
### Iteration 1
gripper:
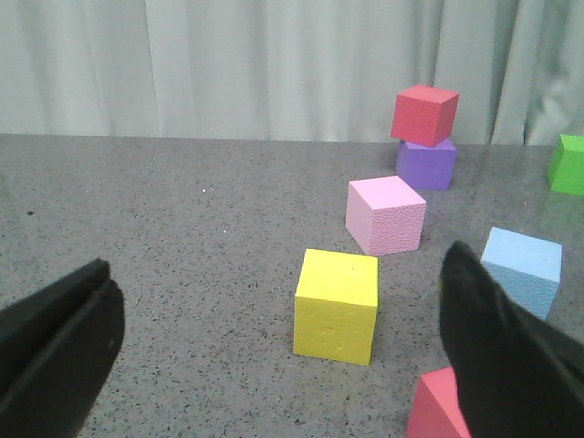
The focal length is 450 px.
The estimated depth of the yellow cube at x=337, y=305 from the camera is thirty-two centimetres.

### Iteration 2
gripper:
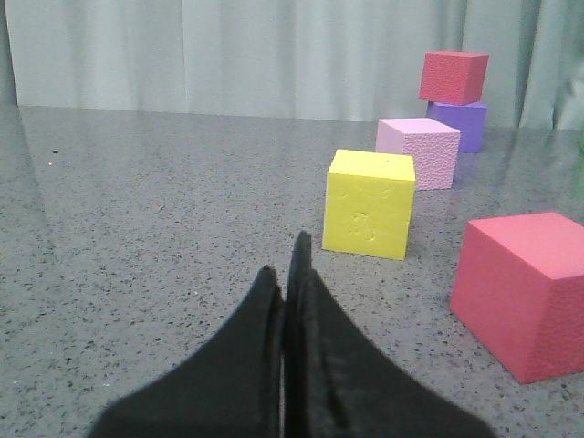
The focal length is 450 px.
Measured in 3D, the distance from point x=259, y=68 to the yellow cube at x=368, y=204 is forty-eight centimetres.
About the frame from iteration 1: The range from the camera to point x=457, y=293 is ten centimetres.
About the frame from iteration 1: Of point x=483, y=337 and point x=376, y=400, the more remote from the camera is point x=376, y=400.
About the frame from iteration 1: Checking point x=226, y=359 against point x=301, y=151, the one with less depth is point x=226, y=359.
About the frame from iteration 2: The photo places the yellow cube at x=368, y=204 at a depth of thirty-one centimetres.
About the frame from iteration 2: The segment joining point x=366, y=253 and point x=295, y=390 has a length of twenty-five centimetres.
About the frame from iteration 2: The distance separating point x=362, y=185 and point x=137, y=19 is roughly fifty-seven centimetres.
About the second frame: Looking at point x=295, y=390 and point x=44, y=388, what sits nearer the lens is point x=295, y=390.
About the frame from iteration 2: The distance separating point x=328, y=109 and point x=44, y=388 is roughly sixty-two centimetres.
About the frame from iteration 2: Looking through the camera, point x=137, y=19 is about seventy-one centimetres away.
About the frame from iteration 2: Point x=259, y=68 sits seventy-three centimetres from the camera.
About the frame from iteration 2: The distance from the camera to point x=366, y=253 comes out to thirty-three centimetres.
